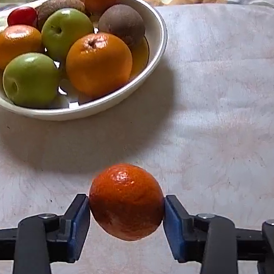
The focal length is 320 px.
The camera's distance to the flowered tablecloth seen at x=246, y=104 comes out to 28.6 cm.
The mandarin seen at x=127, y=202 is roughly 3.3 cm across.
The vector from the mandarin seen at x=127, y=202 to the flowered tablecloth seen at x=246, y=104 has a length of 20.1 cm.
